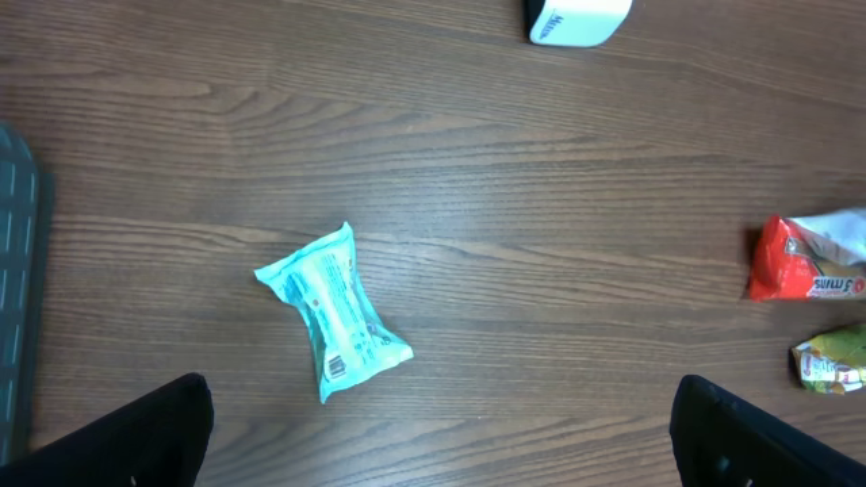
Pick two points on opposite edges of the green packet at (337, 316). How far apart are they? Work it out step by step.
Actual size ≈ 12.1 cm
Opposite edges: (302, 249), (369, 378)
Apparent size = √((369 − 302)² + (378 − 249)²) = 145 px
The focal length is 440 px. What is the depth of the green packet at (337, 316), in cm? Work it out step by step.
Distance from the camera = focal length × actual size / apparent size = 440 × 12.1 / 145 = 36.7 cm
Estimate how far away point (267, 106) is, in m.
0.387
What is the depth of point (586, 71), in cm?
46.2
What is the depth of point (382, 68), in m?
0.413
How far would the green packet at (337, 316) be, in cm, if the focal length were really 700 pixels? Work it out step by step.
Distance from the camera = focal length × actual size / apparent size = 700 × 12.1 / 145 = 58.4 cm
